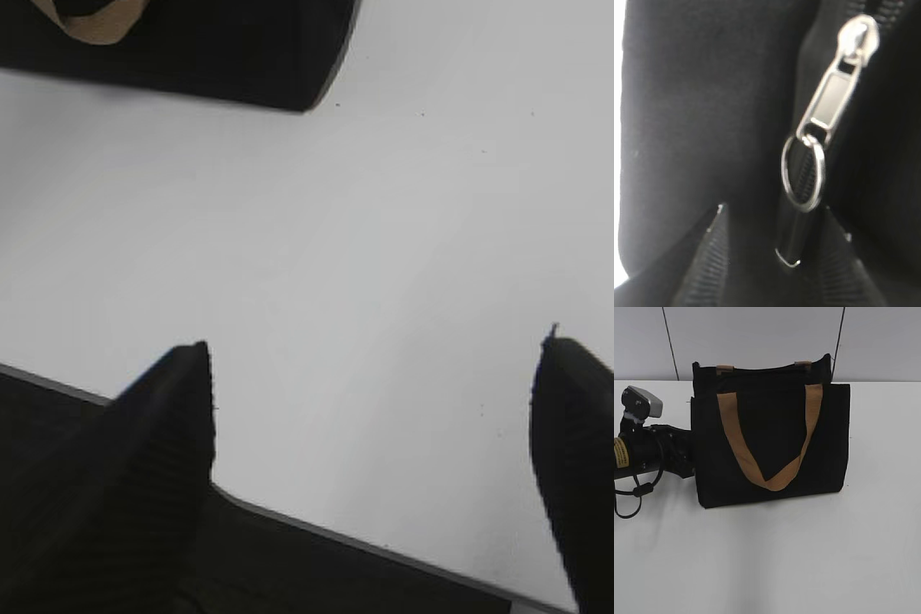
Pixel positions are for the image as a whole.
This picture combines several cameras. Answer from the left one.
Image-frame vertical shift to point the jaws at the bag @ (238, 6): up
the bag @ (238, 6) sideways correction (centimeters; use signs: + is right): -7.1
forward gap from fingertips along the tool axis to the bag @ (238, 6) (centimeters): 31.9
